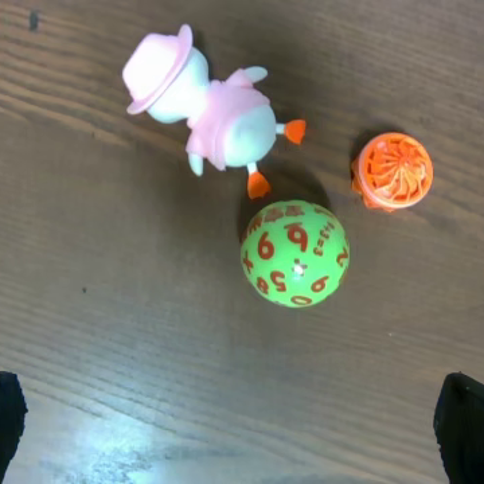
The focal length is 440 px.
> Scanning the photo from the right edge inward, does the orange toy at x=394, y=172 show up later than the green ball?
No
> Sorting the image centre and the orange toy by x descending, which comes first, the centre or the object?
The object
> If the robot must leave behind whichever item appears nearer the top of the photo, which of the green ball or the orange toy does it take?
The green ball
